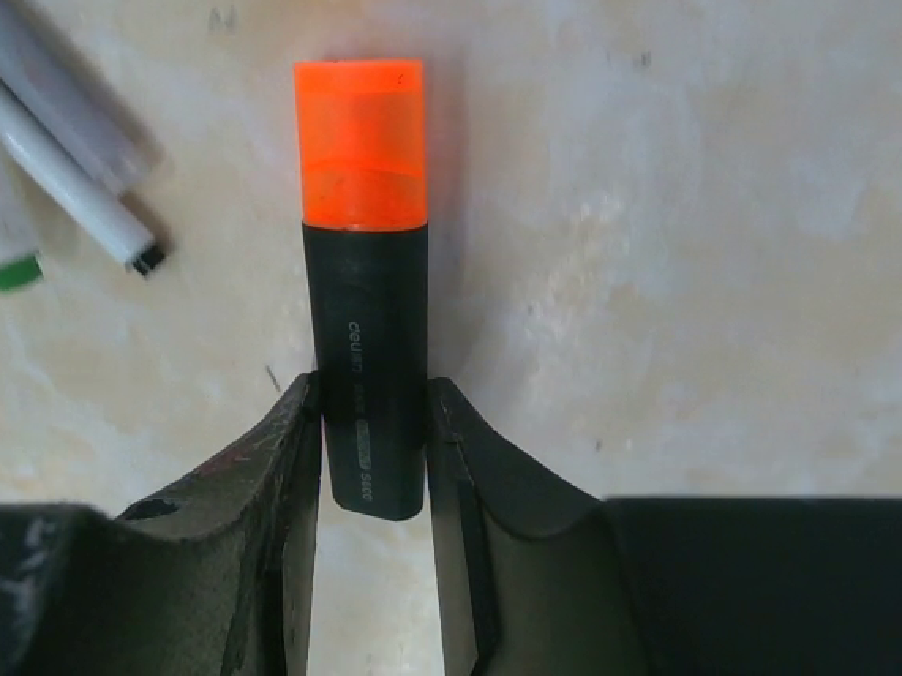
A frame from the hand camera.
How far is the green cap from me, looking through this camera? In this image, the depth of the green cap is roughly 13.2 centimetres.
Where along the depth axis is the pen at pixel (362, 106), counting from the camera? The pen at pixel (362, 106) appears at a camera distance of 11.2 centimetres.
How wide does the hand have to open to take the pen at pixel (362, 106)? The estimated width of the pen at pixel (362, 106) is 2.5 centimetres.
